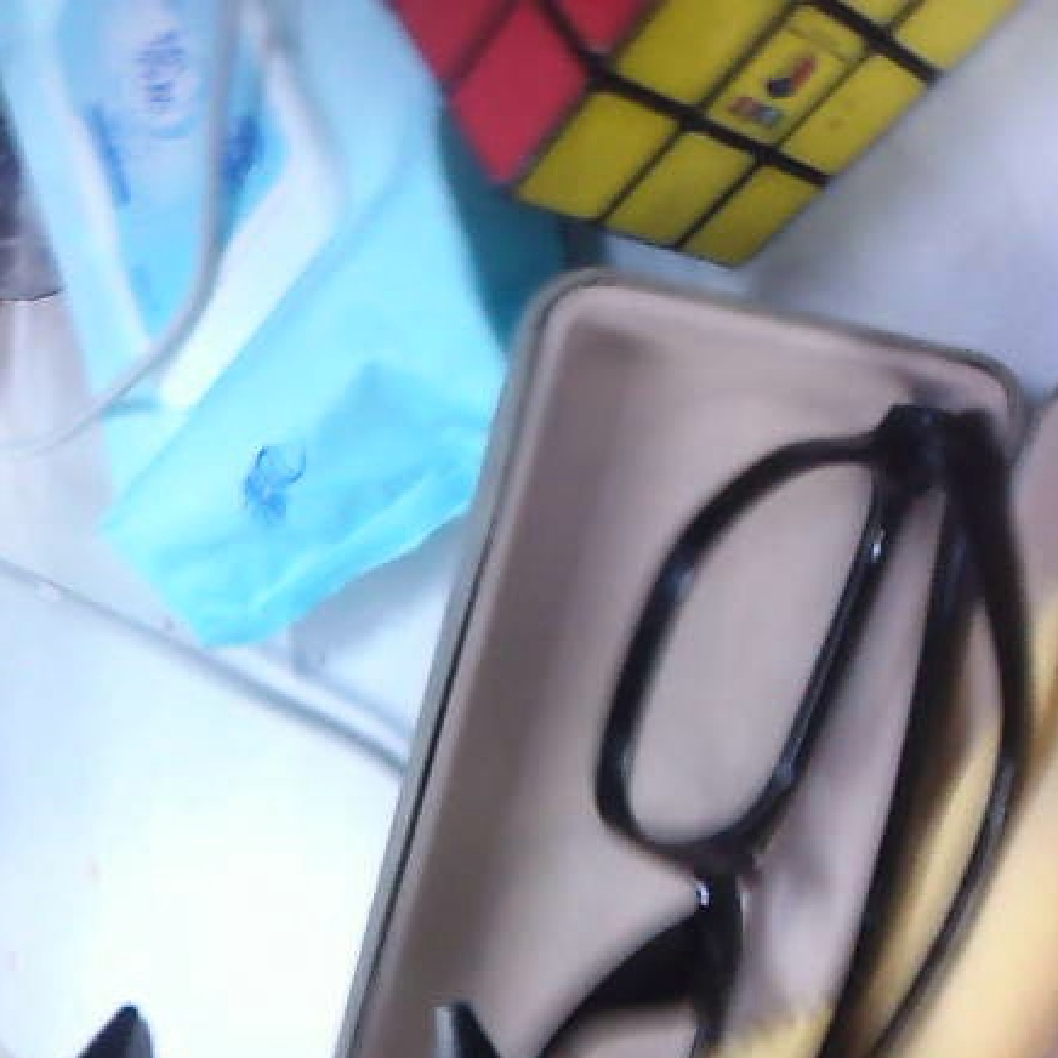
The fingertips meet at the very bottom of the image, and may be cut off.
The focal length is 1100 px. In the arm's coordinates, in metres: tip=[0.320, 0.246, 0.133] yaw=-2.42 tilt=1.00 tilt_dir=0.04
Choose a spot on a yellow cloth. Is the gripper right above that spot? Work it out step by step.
Yellow cloth: at (967, 969)
Spot straight below the gripper: (865, 857)
Offset right in the image: about 0.023 m
Offset up in the image: about -0.006 m
Image right, in the arm's axes = (cos(yaw), sin(yaw)) = (cos(-2.42), sin(-2.42)) = (-0.751, -0.661)
Image up, in the arm's axes = (-sin(yaw), cos(yaw)) = (0.661, -0.751)
Move = offset right * image right + offset up * image up = 0.023 * (-0.751, -0.661) + (-0.006) * (0.661, -0.751) = (-0.021, -0.011) m
Goal = tip + move = (0.320, 0.246) + (-0.021, -0.011) = (0.299, 0.235) m
Distance to move = sqrt((-0.021)^2 + (-0.011)^2) = 0.024 m
Lined up (within 0.02 m)? 0.024 >= 0.02, so no
